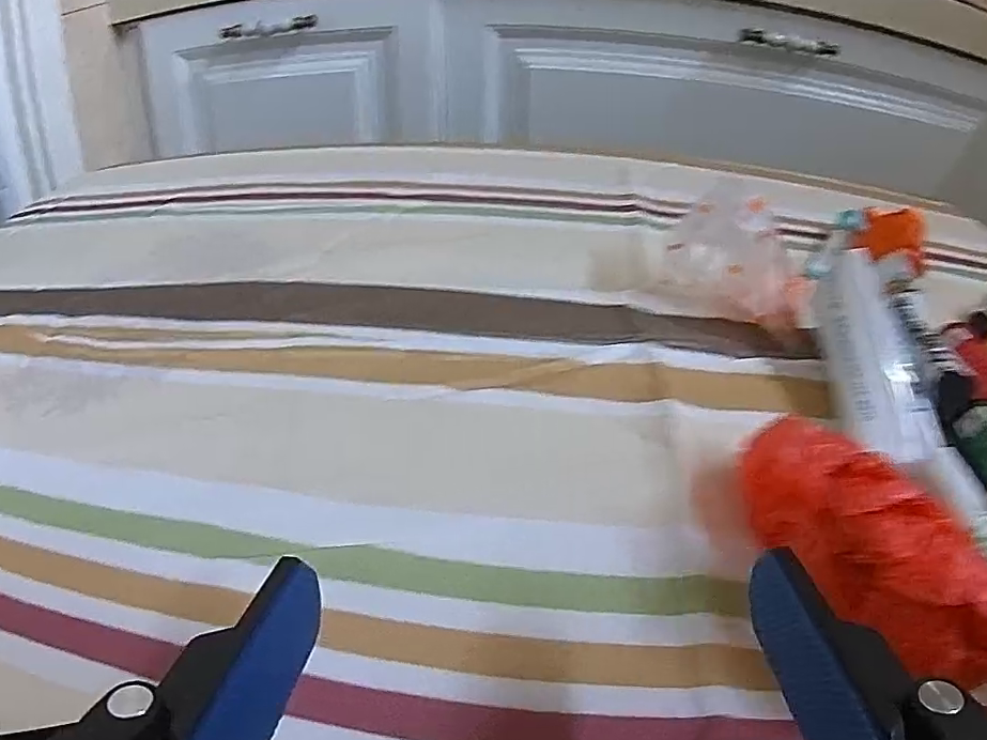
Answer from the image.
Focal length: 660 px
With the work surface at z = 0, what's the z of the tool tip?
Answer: 31 millimeters
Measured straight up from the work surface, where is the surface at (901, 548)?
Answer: 40 millimeters
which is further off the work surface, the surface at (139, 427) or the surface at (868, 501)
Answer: The surface at (868, 501)
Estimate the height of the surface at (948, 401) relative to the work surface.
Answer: 19 millimeters
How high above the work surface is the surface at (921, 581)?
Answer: 38 millimeters
